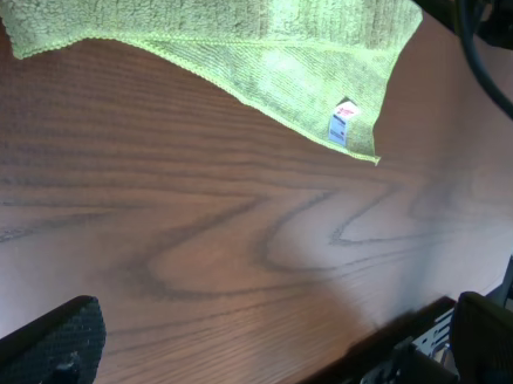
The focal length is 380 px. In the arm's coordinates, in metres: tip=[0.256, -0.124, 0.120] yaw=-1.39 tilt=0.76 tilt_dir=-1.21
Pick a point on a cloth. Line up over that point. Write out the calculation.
Cloth: pixel (292, 32)
Where the gripper would land: (83, 180)
Offset right in the picture: about 0.135 m
Offset up in the picture: about 0.072 m
Picture right, in the arm's axes = (cos(yaw), sin(yaw)) = (cos(-1.39), sin(-1.39)) = (0.180, -0.984)
Picture up, in the arm's axes = (-sin(yaw), cos(yaw)) = (0.984, 0.180)
Move = offset right * picture right + offset up * picture up = 0.135 * (0.180, -0.984) + 0.072 * (0.984, 0.180) = (0.095, -0.120) m
New position = tip + move = (0.256, -0.124) + (0.095, -0.120) = (0.351, -0.244) m
Length of the move = sqrt(0.095^2 + (-0.120)^2) = 0.153 m
Lined up before moving (within 0.02 m)? 0.153 >= 0.02, so no
